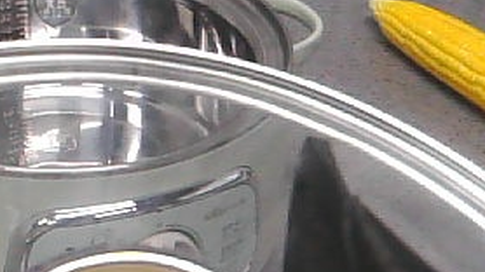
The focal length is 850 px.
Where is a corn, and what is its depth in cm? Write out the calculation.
Pixel: (468, 58)
Edges: (441, 81), (475, 28)
Apparent size = sqrt((475 - 441)**2 + (81 - 28)**2) = 63 px
Physical size ~ 4.9 cm
Depth = focal length * physical size / apparent size = 850 * 4.9 / 63 = 66.1 cm
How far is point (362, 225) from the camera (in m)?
0.10
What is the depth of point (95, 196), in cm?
35.0
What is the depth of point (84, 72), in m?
0.18
